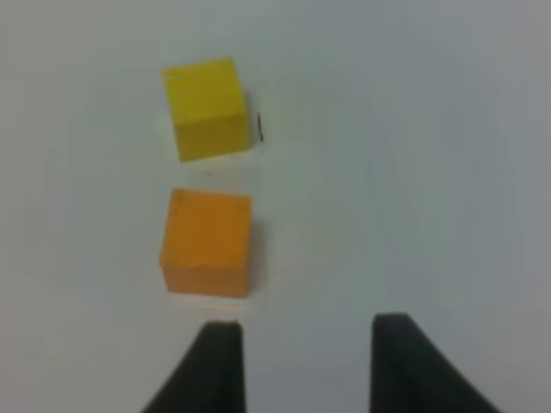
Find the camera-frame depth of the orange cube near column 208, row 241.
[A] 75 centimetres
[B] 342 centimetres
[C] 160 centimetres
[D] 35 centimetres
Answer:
D
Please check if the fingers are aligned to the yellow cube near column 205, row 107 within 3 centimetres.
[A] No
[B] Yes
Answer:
A
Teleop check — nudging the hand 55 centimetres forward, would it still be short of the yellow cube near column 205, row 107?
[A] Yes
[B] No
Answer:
B
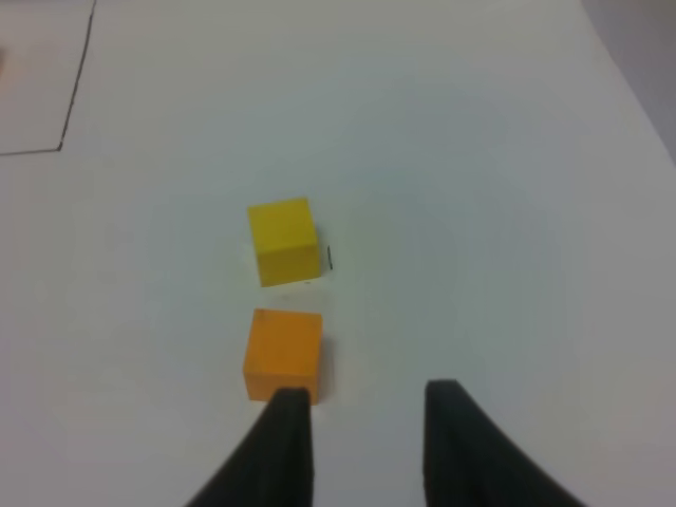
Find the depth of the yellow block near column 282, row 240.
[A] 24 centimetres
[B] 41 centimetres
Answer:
B
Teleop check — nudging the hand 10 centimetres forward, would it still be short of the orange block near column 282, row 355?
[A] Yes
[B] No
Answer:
A
